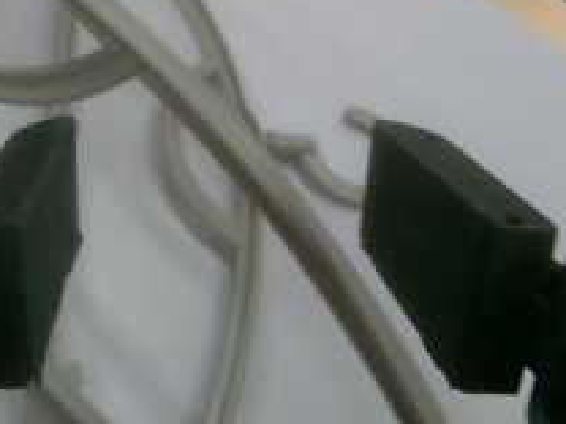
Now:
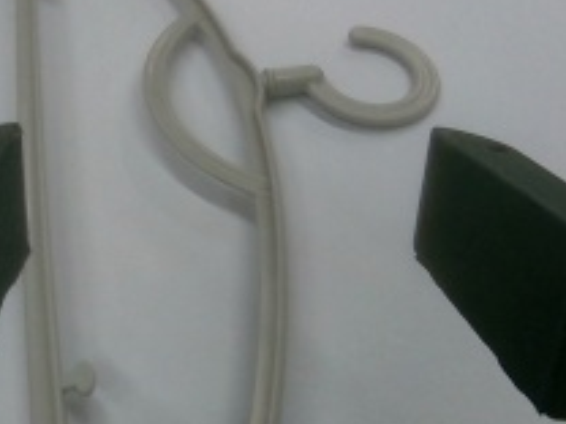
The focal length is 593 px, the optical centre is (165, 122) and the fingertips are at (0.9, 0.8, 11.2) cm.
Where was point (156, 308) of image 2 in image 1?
[140, 327]
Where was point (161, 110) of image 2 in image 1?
[173, 149]
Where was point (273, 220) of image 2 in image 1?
[251, 270]
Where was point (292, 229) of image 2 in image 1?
[264, 281]
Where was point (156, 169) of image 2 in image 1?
[156, 201]
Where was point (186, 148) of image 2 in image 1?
[188, 187]
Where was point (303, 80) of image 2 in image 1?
[298, 148]
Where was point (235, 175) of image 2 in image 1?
[225, 223]
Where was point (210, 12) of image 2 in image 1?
[231, 62]
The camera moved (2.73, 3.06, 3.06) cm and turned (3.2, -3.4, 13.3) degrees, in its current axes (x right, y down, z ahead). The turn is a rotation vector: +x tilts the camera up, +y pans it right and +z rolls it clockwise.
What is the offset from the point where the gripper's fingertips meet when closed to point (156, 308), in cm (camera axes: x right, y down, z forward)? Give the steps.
Same point in image 1: (140, 327)
Lens distortion: small
Without the rotation = (140, 327) rotated by (-3.2, 3.4, -13.3) degrees = (228, 361)
Disparity in x = 228 - 156 = 72 px
Pixels from centre = 228 - 165 = 63 px
Depth = (focal length * move right - pixels from centre * move ahead) / disparity = (593 * 2.73 - 63 * 3.06) / 72 = (1618.89 - 192.78) / 72 = 1426.11 / 72 = 19.8 cm
Right of the camera = (x - centre x) * depth / focal length = (156 - 165) * 19.8 / 593 = -0.3 cm
Down from the camera = (y - centre y) * depth / focal length = (308 - 122) * 19.8 / 593 = 6.2 cm
Offset = (right, down, depth) - fingertips = (-0.3, 6.2, 19.8) - (0.9, 0.8, 11.2) = (-1.2, 5.4, 8.6) cm
Is that point where the fingertips would close? no
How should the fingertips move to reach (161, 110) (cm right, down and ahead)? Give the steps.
Same point in image 1: (173, 149)
Lens distortion: small
Without the rotation = (173, 149) rotated by (-3.2, 3.4, -13.3) degrees = (218, 175)
Disparity in y = 175 - 110 = 65 px
Pixels from centre = 175 - 122 = 53 px
Depth = (focal length * move down - pixels from centre * move ahead) / disparity = (593 * 3.06 - 53 * 3.06) / 65 = (1814.58 - 162.18) / 65 = 1652.4 / 65 = 25.4 cm
Right of the camera = (x - centre x) * depth / focal length = (161 - 165) * 25.4 / 593 = -0.2 cm
Down from the camera = (y - centre y) * depth / focal length = (110 - 122) * 25.4 / 593 = -0.5 cm
Offset = (right, down, depth) - fingertips = (-0.2, -0.5, 25.4) - (0.9, 0.8, 11.2) = (-1.1, -1.3, 14.2) cm
Is that point where the fingertips would close? no
